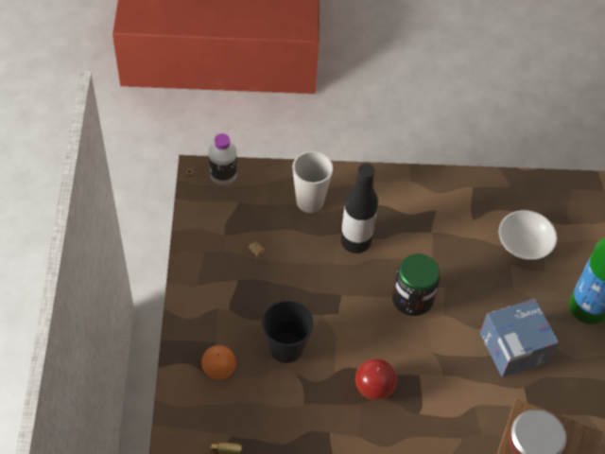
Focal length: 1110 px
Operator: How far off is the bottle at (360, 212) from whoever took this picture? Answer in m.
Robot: 2.02 m from the camera.
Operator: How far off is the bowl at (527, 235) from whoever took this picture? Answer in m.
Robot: 2.17 m from the camera.
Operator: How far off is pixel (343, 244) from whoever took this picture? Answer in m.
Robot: 2.14 m from the camera.
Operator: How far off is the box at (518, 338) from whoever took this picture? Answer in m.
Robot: 1.96 m from the camera.
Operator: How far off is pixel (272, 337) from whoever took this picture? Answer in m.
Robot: 2.02 m from the camera.
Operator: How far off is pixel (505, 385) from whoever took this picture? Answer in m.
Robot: 2.00 m from the camera.
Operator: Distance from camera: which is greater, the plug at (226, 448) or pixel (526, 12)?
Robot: Pixel (526, 12) is deeper.
